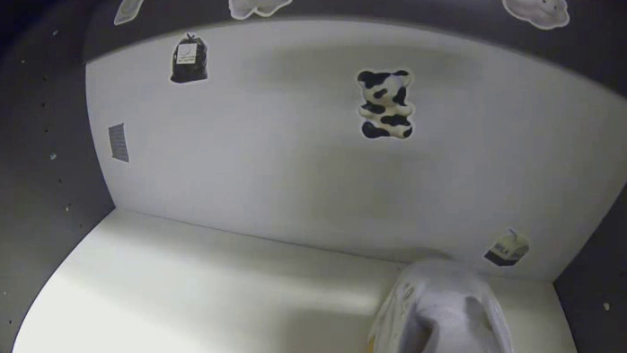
> Which sits further from the lens, the surface at (580, 88) or the surface at (141, 293)?
The surface at (141, 293)
> Which sits further from the lens, the surface at (439, 57) or the surface at (289, 53)?
The surface at (289, 53)
> Which sits further from the lens, the surface at (336, 259) or the surface at (339, 349)?
The surface at (336, 259)
